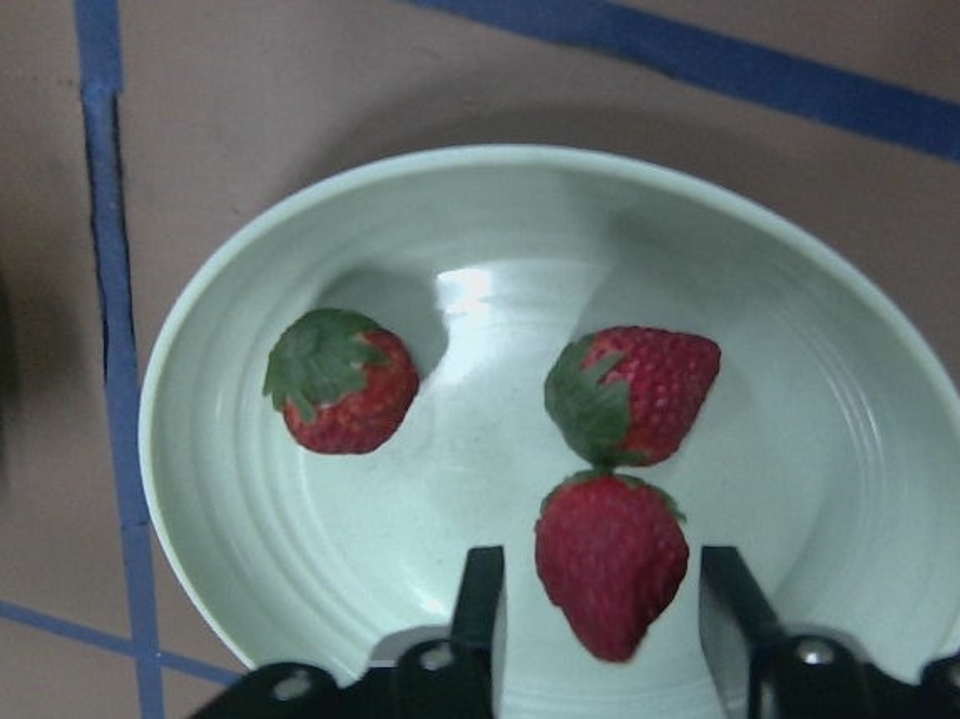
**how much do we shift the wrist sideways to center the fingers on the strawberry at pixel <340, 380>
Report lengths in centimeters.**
5.5 cm to the left

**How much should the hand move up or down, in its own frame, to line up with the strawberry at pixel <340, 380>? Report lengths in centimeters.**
4.1 cm up

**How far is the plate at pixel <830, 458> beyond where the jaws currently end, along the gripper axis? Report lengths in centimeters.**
Roughly 2.3 cm

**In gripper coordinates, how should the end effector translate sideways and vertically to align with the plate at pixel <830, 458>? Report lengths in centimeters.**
5.1 cm to the right; 2.1 cm up

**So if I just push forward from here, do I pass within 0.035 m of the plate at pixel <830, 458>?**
No

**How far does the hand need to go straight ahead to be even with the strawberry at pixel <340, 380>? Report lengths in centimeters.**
Roughly 1.0 cm

